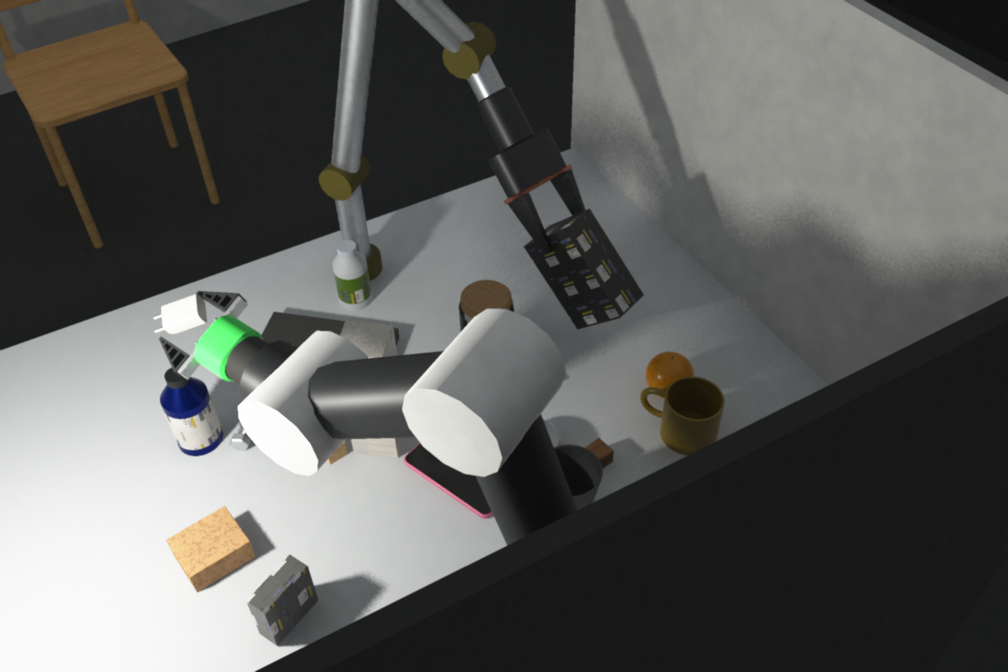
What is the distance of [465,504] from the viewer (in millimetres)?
1318

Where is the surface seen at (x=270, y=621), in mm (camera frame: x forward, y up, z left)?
(1148, -335, 274)

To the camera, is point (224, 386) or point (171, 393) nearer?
point (171, 393)

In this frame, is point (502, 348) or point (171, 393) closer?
point (502, 348)

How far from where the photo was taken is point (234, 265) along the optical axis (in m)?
2.930

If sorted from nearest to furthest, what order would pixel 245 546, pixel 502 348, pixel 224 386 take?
pixel 502 348 → pixel 245 546 → pixel 224 386

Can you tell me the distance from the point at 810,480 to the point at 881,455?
0.284 ft

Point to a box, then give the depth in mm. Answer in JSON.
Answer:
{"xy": [211, 548], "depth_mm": 1242}

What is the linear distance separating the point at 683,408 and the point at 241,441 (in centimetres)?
63.4

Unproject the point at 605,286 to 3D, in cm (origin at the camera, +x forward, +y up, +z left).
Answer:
(139.7, 7.1, -14.6)

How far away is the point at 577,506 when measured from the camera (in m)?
1.258

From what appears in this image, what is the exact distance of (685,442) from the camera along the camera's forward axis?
1357 mm

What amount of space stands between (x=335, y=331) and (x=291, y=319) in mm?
78

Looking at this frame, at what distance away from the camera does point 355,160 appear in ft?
4.855

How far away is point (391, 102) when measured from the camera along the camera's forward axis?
3535 millimetres

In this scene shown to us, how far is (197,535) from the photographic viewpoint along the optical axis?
1.257 m

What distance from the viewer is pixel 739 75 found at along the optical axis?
1382mm

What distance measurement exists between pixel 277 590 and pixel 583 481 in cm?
42.3
